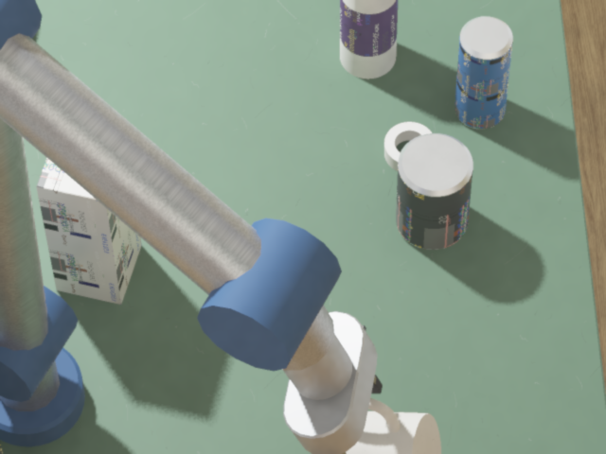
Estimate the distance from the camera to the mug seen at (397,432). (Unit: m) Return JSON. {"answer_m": 2.10}
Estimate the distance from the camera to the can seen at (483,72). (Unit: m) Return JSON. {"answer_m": 2.47}
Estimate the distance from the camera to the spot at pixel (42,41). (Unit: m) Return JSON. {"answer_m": 2.63}
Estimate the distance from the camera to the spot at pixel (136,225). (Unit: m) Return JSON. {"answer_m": 1.86}
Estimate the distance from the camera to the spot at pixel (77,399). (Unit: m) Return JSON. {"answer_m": 2.36}
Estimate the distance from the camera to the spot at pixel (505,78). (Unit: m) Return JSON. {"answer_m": 2.50}
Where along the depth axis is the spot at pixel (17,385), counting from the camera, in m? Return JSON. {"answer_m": 2.27}
